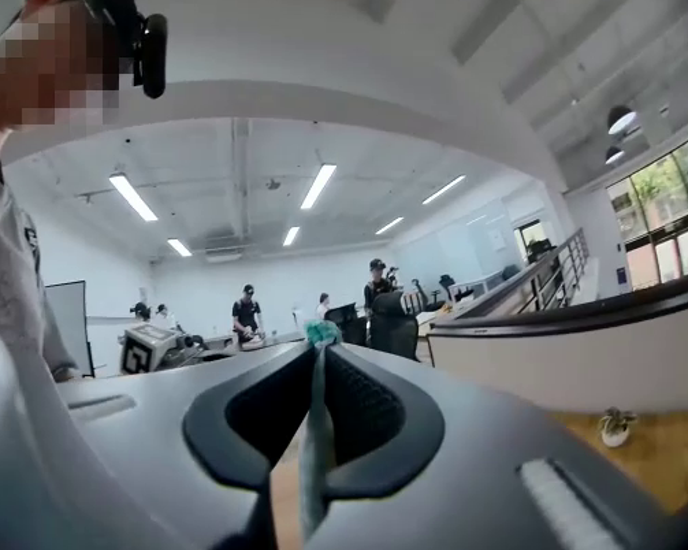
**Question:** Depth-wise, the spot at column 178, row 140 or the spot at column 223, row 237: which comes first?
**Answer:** the spot at column 178, row 140

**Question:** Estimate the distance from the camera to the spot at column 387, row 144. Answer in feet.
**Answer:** 11.2 ft

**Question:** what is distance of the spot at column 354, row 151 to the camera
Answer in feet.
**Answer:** 11.1 ft

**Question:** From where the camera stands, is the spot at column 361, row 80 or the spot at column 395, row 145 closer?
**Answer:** the spot at column 361, row 80

